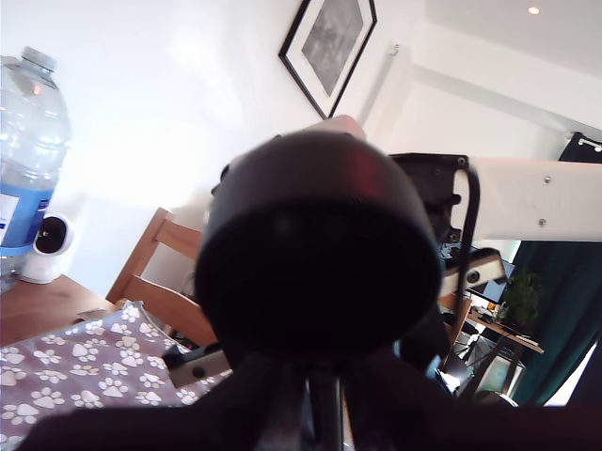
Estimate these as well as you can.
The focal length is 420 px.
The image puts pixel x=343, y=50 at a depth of 2072 mm.
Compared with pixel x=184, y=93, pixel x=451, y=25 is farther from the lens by 1828 mm.
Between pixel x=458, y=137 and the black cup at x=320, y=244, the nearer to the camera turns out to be the black cup at x=320, y=244.
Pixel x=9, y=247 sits 585 mm from the camera.
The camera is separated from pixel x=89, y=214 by 1071 mm.
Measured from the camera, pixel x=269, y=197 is 69 mm away.
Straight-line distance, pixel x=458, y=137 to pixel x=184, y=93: 2536 mm.
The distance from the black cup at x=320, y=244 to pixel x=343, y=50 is 2191 mm.
